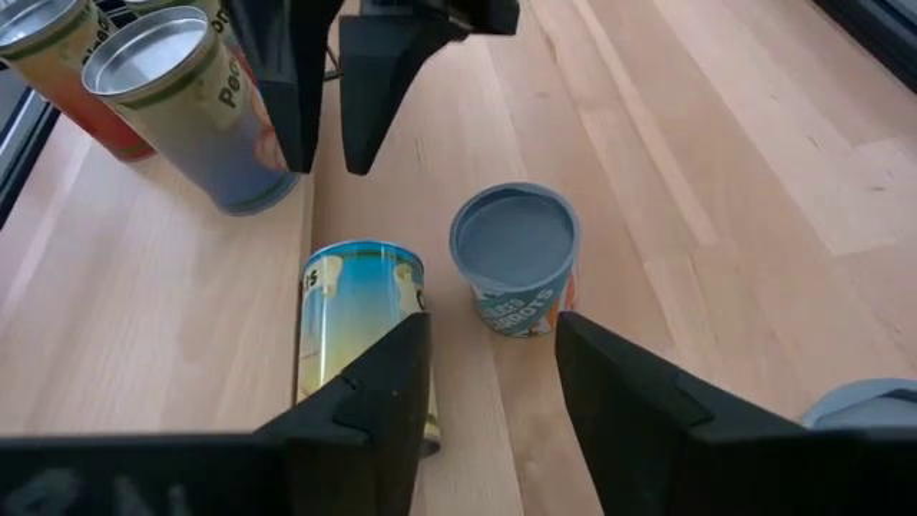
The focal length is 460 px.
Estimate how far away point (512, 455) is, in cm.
23.1
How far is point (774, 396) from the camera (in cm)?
21.9
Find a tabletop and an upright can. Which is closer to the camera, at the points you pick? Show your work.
Tabletop: pixel (745, 129), depth ~ 30.2 cm
Upright can: pixel (512, 258), depth ~ 23.0 cm
Depths: 23.0 < 30.2
Closer: upright can
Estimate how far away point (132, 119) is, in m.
0.226
